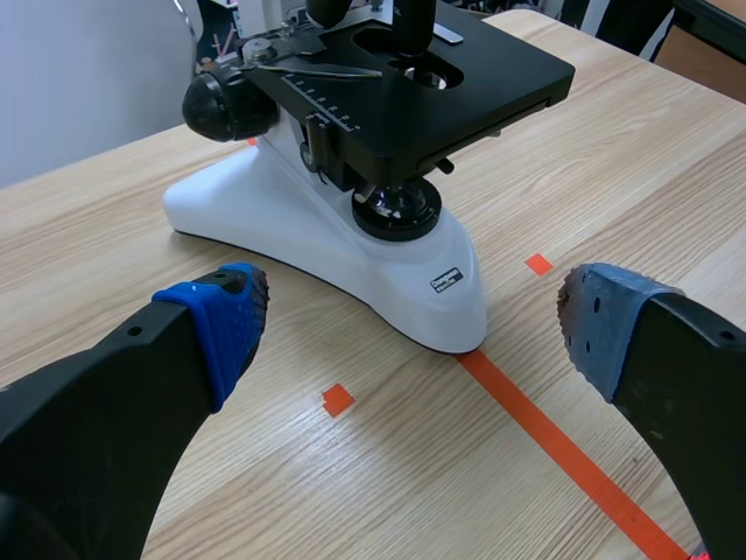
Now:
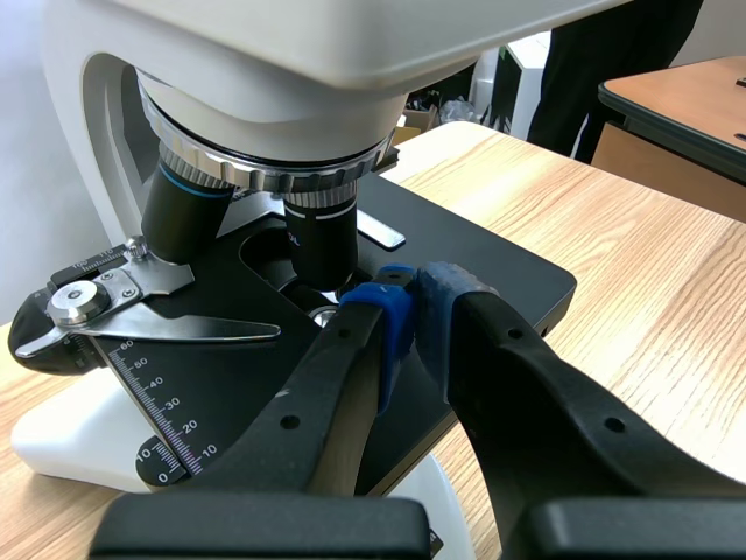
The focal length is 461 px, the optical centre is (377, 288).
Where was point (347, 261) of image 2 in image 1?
[427, 33]
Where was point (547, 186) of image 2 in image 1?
[594, 72]
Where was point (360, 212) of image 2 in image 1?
[435, 22]
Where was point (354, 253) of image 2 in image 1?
[432, 33]
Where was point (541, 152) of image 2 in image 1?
[597, 43]
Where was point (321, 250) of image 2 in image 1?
[413, 23]
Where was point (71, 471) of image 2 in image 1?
[203, 226]
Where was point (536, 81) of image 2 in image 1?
out of view
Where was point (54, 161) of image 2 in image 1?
[132, 33]
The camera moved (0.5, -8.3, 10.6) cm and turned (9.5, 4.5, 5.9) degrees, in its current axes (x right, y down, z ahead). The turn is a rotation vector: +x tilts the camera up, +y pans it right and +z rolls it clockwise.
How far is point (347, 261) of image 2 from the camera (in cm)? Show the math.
In image 1: (427, 33)
Lens distortion: small
Without the rotation = (427, 33) rotated by (-9.5, -4.5, -5.9) degrees = (368, 124)
Disparity in y = 124 - 261 = -137 px
Pixels from centre = 124 - 288 = -164 px
Depth = (focal length × move down - pixels from centre × move ahead) / disparity = (461 × (-8.3) - (-164) × 10.6) / (-137) = (-3826.3 - (-1738.4)) / (-137) = -2087.9 / (-137) = 15.2 cm
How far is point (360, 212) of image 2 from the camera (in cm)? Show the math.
In image 1: (435, 22)
Lens distortion: small
Without the rotation = (435, 22) rotated by (-9.5, -4.5, -5.9) degrees = (374, 114)
Disparity in y = 114 - 212 = -98 px
Pixels from centre = 114 - 288 = -174 px
Depth = (focal length × move down - pixels from centre × move ahead) / disparity = (461 × (-8.3) - (-174) × 10.6) / (-98) = (-3826.3 - (-1844.4)) / (-98) = -1981.9 / (-98) = 20.2 cm
